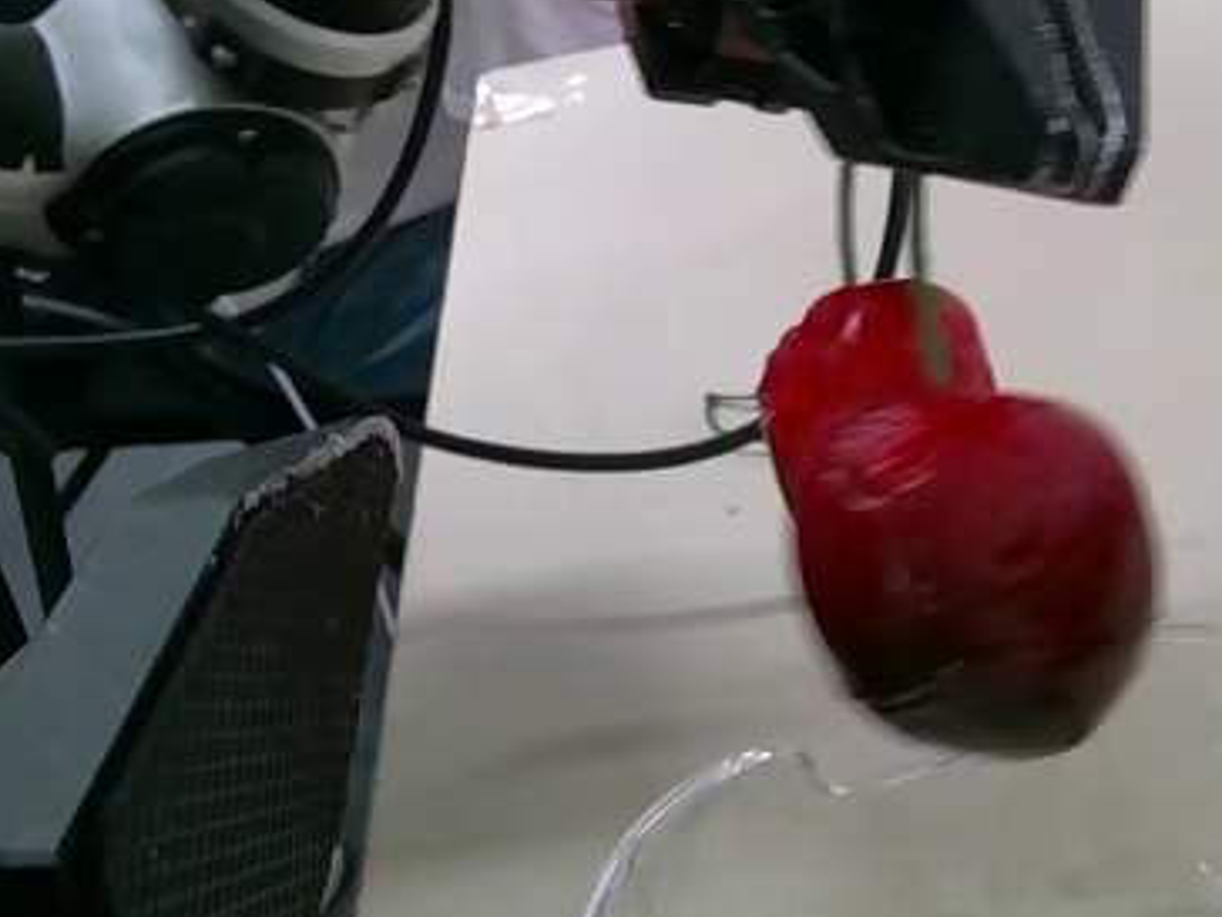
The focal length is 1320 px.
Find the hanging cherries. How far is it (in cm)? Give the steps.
Position in the image: (961, 545)
Edge pixels: (799, 556), (1135, 478)
Apparent size = √((1135 - 799)² + (556 - 478)²) = 345 px
Physical size ≈ 2.6 cm
Distance = focal length × physical size / apparent size = 1320 × 2.6 / 345 = 9.9 cm
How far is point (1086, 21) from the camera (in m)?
0.09
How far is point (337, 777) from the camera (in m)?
0.08
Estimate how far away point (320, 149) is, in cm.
31.6
